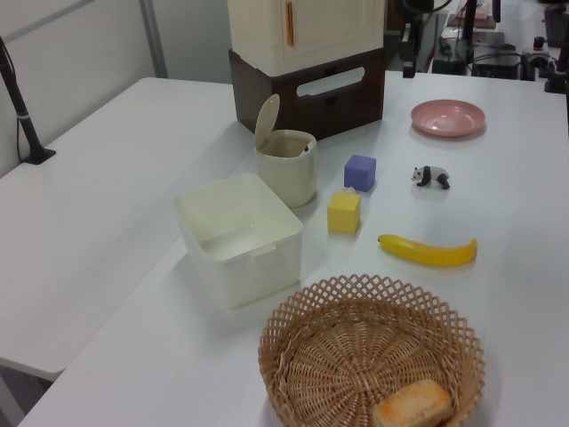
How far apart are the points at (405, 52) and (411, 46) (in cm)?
2.4
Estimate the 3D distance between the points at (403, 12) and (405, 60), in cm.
9.4
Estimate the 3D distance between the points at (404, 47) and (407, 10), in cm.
6.3
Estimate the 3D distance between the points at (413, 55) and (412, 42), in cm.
4.2
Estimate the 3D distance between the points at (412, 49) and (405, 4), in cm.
7.8
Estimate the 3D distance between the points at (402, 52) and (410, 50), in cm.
1.9
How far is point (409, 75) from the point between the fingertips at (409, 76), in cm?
1.7
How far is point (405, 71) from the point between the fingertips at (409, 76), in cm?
2.2
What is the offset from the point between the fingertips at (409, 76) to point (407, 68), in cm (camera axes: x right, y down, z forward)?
-0.9, -1.0, -2.2
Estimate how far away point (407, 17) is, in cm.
96.6
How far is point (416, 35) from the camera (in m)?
0.997
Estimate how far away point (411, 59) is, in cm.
101.1
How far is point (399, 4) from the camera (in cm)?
96.3
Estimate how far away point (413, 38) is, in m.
0.994
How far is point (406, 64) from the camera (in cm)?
103.9
